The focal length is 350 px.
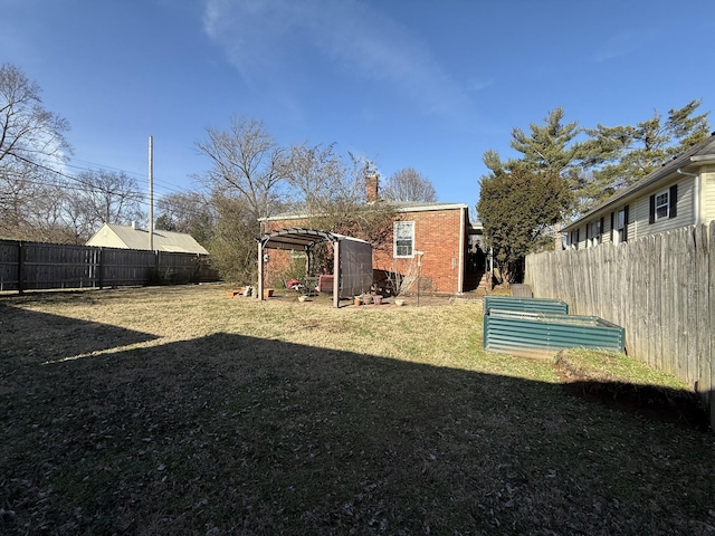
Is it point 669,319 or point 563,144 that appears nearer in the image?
point 669,319

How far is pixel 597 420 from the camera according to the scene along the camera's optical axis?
11.8 ft

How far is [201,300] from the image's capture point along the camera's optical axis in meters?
12.9

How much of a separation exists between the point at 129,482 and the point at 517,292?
12.4 m

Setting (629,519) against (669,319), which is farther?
(669,319)

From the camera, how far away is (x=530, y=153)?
28469 mm

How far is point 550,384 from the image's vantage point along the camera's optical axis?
4.61m

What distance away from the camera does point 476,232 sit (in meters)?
21.0

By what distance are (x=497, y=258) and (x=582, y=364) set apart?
13.2 metres

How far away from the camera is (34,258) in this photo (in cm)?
1447

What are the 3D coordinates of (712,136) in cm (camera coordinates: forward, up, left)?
(1122, 424, -1145)

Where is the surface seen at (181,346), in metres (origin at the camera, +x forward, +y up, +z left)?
(6.32, -1.43, 3.20)

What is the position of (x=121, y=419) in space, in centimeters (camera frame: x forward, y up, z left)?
(356, -155, 242)

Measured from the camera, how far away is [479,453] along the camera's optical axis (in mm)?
2967

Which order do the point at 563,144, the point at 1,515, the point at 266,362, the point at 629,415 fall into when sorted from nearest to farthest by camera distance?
the point at 1,515 → the point at 629,415 → the point at 266,362 → the point at 563,144

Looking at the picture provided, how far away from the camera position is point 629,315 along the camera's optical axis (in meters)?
5.27

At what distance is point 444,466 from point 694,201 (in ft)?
37.7

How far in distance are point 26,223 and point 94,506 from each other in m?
21.2

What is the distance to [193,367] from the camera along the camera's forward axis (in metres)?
5.20

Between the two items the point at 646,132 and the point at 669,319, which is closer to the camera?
the point at 669,319

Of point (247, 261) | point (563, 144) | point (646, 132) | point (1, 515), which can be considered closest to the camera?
point (1, 515)

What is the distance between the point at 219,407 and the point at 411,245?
13.8 meters

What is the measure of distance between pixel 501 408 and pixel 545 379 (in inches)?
52.9
